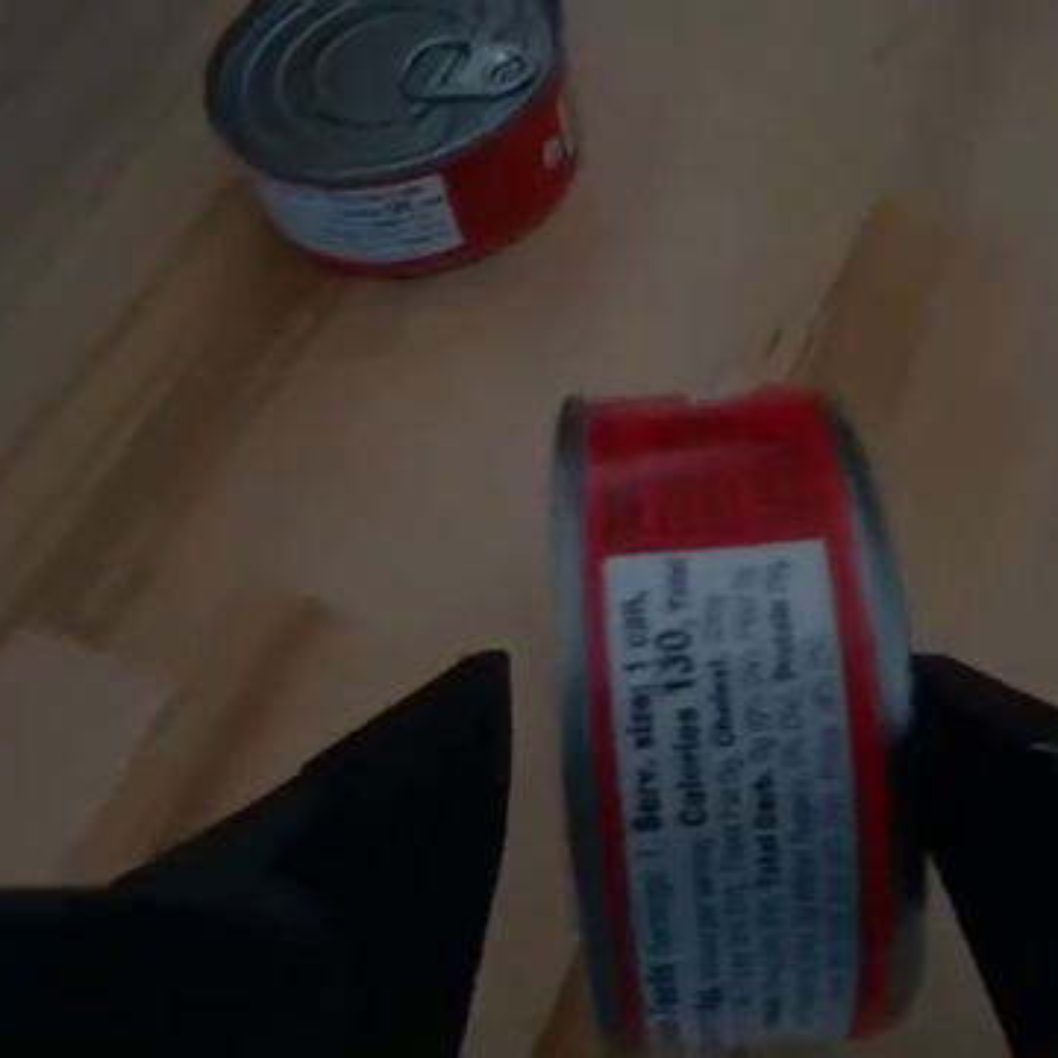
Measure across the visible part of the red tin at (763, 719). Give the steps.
Physical size ≈ 3.3 cm
Endpoints: (563, 731), (909, 711)
Apparent size = √((909 - 563)² + (731 - 711)²) = 347 px
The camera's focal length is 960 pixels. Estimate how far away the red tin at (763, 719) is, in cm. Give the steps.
Distance from the camera = focal length · physical size / apparent size = 960 · 3.3 / 347 = 9.1 cm
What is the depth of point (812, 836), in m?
0.089
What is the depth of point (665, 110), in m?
0.248
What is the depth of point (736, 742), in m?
0.088
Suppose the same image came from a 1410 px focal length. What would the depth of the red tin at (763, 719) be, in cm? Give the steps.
Distance from the camera = focal length · physical size / apparent size = 1410 · 3.3 / 347 = 13.4 cm
